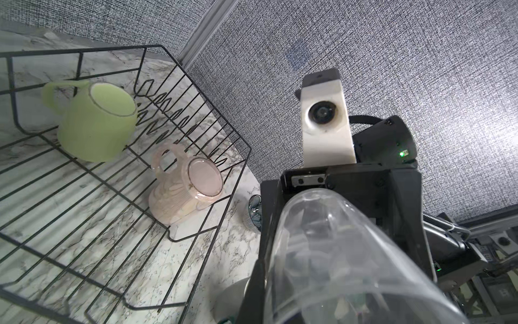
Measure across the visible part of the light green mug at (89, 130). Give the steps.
Physical size ≈ 11.4 cm
Edges: (89, 81), (90, 161)
Size in pixels = √((90 - 89)² + (161 - 81)²) = 80 px
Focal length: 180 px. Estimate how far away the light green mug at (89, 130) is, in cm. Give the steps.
Depth = focal length × physical size / size in pixels = 180 × 11.4 / 80 = 25.6 cm
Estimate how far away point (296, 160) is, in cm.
71.7
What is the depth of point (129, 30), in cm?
49.9
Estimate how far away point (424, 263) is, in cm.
9.5
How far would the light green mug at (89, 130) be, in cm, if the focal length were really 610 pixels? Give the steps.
Depth = focal length × physical size / size in pixels = 610 × 11.4 / 80 = 86.9 cm
